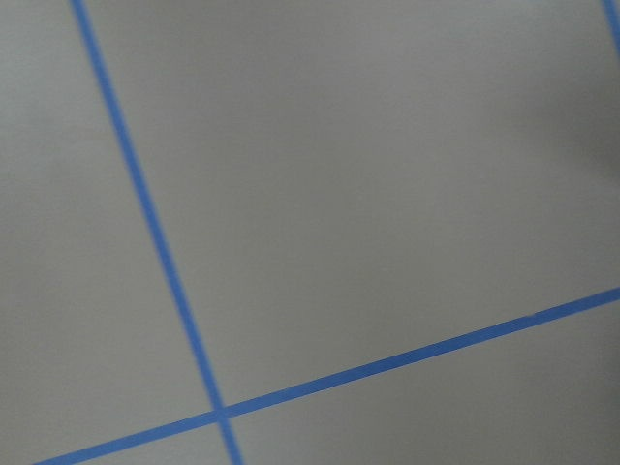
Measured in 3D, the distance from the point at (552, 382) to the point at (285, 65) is 33.2 cm.
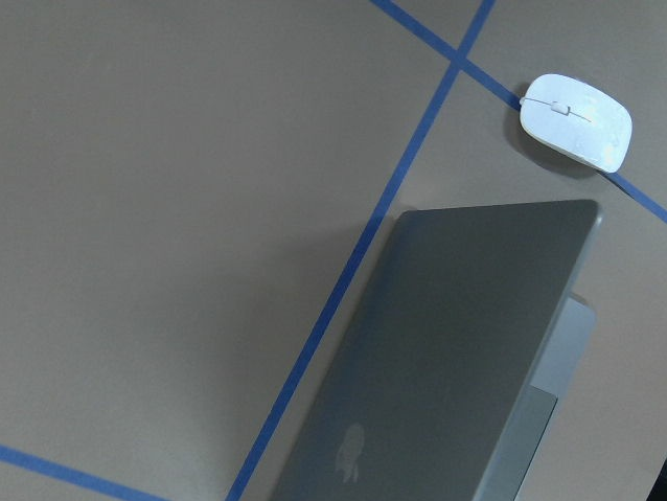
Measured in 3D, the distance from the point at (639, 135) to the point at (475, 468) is 38.8 cm.
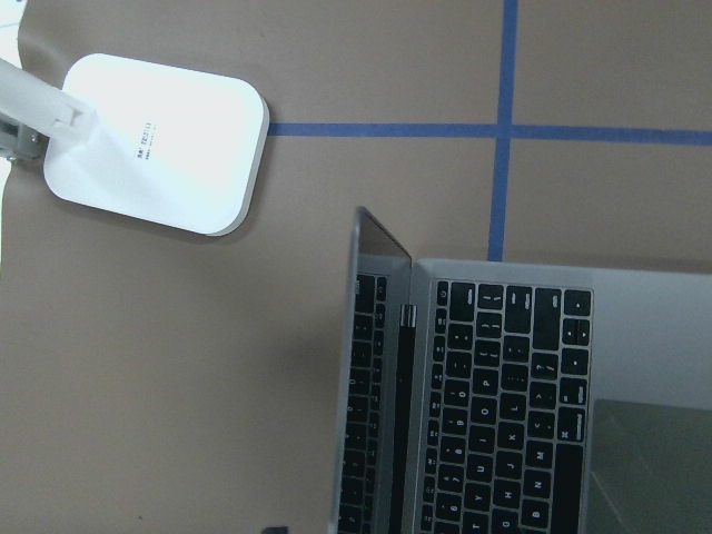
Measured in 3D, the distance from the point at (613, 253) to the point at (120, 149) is 37.2 cm.
